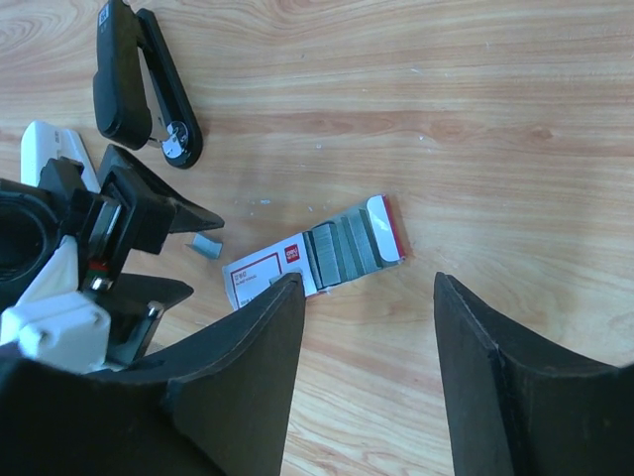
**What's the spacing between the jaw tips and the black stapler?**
Around 22.7 cm, I'd say.

